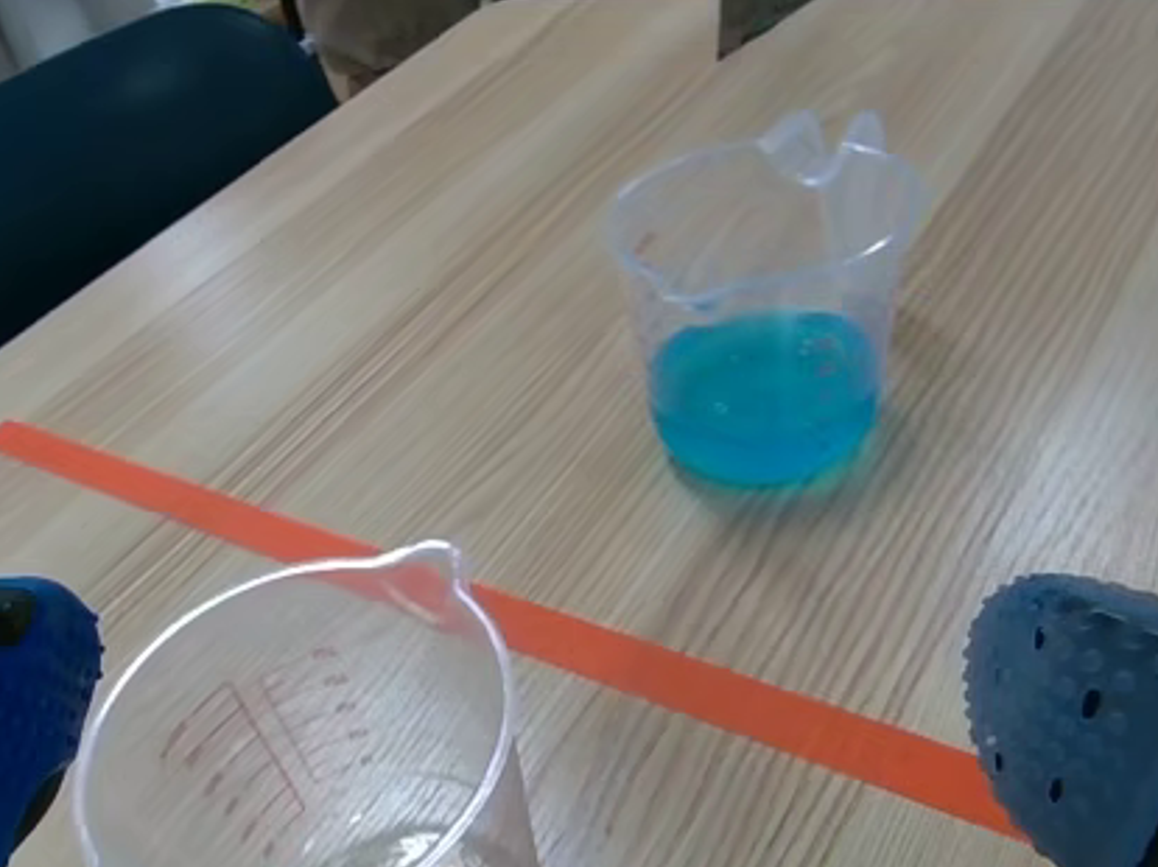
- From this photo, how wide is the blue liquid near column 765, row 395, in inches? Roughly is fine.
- roughly 3 inches
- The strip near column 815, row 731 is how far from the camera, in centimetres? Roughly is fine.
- roughly 30 centimetres
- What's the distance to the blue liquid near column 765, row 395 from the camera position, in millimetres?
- roughly 333 millimetres
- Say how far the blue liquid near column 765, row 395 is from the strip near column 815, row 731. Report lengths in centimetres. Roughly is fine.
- roughly 10 centimetres
